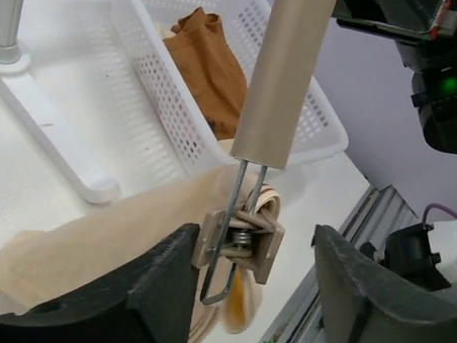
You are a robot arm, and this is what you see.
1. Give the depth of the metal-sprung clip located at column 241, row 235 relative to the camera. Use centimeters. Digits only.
15.0
